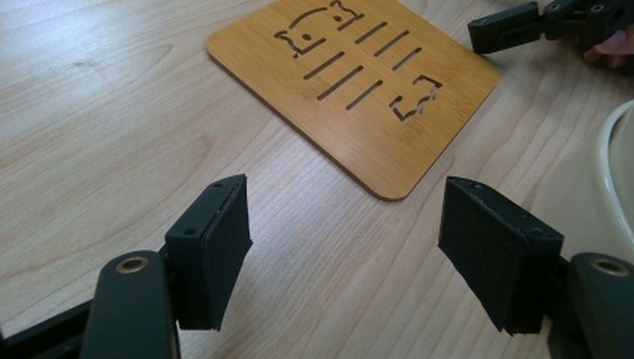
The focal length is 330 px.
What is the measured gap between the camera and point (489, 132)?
0.636 feet

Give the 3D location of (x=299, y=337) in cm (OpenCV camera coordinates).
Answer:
(-0.7, 6.0, 12.2)

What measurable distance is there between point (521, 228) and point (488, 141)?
0.14 meters

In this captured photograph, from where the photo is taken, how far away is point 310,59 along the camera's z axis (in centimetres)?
19.0

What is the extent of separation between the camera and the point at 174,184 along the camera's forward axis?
14.2cm

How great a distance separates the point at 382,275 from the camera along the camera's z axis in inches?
5.50

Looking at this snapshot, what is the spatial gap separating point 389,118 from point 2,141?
18.0cm

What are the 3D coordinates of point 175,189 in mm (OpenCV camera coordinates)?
(-62, 4, 141)

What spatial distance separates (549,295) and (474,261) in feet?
0.06

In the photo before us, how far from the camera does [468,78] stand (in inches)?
8.26

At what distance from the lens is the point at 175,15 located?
192 mm

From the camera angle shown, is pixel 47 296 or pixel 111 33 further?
pixel 111 33

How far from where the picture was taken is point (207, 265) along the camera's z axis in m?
0.07

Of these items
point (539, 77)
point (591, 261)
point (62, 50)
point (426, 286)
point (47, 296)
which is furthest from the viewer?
point (539, 77)

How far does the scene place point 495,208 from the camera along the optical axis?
0.08 m

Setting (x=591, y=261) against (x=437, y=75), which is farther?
(x=437, y=75)

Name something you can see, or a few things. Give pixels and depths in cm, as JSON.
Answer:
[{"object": "trivet", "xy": [356, 83], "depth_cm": 18.8}]

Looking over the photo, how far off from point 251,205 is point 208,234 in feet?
0.24
